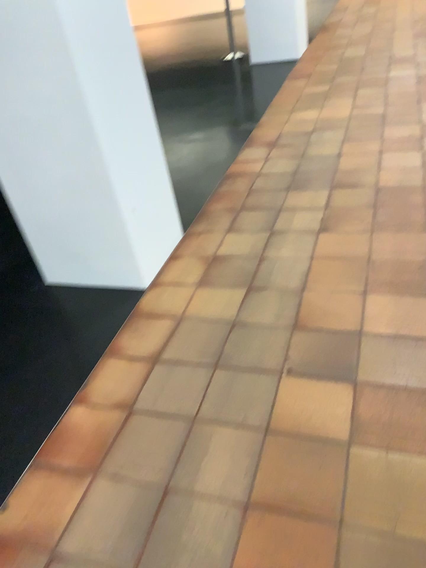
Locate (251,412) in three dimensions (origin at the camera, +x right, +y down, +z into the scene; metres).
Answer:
(0.13, 0.45, 1.59)

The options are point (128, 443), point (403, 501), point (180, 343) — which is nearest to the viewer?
point (403, 501)

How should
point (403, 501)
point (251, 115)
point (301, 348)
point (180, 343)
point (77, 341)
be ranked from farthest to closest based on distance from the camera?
1. point (251, 115)
2. point (77, 341)
3. point (180, 343)
4. point (301, 348)
5. point (403, 501)

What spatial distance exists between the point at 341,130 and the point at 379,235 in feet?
5.15

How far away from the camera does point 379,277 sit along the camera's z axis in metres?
2.05

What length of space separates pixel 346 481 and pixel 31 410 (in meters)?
1.15

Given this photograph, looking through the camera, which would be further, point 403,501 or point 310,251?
point 310,251

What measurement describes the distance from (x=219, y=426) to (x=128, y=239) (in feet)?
3.18

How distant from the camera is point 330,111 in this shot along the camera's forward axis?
4012mm

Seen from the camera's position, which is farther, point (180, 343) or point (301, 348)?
point (180, 343)

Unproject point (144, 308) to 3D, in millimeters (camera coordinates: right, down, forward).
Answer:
(-310, 140, 2164)

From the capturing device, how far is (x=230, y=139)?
3.87 metres

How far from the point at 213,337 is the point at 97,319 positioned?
584 mm

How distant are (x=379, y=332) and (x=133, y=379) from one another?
3.12 feet

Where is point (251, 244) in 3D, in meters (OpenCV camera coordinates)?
(0.20, -0.18, 2.46)

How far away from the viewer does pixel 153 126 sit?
2.29m

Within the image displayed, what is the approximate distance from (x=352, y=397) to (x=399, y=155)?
2050 mm

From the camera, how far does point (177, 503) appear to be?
137 centimetres

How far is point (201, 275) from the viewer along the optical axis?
2303mm

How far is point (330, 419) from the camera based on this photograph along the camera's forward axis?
1.51 m

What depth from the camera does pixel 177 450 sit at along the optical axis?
1.52 meters

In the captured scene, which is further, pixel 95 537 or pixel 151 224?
pixel 151 224

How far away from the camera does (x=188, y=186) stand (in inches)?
127
